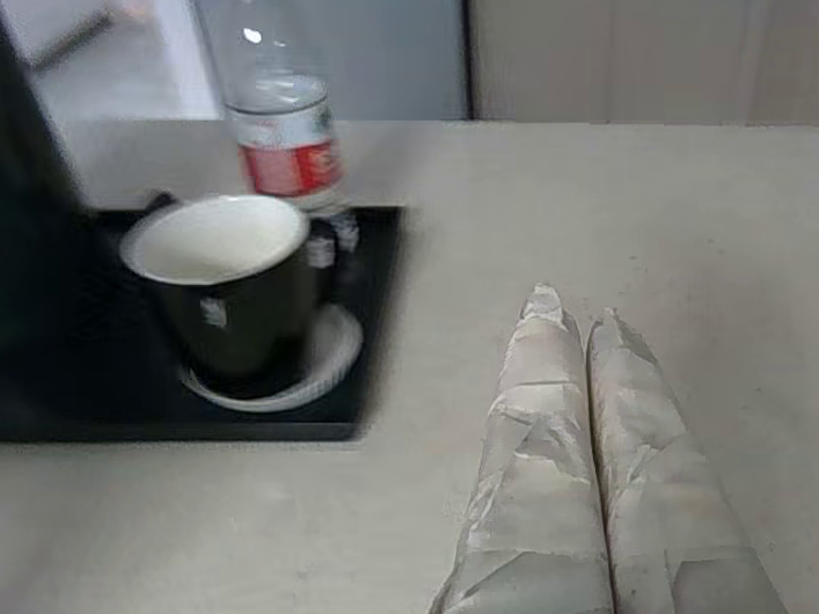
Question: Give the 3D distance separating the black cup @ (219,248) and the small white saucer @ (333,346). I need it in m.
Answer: 0.088 meters

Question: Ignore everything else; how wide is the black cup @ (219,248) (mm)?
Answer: 87 millimeters

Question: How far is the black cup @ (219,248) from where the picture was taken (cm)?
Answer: 42.2 centimeters

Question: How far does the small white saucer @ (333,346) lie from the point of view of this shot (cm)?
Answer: 46.7 centimeters

